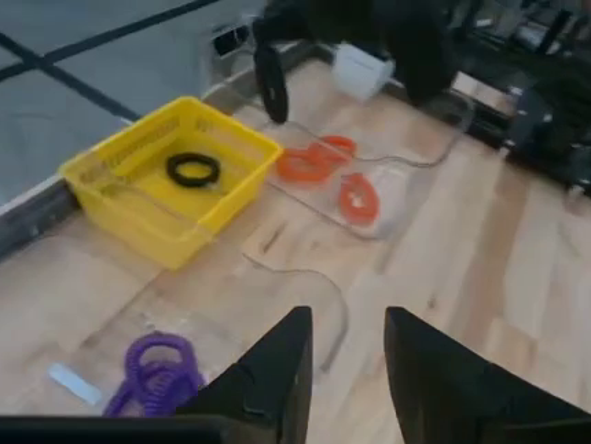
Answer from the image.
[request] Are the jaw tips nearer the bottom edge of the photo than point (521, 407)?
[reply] No.
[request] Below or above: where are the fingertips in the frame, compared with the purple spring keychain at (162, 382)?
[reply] Above.
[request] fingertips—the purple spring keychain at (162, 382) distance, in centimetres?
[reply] ~21.7 cm.
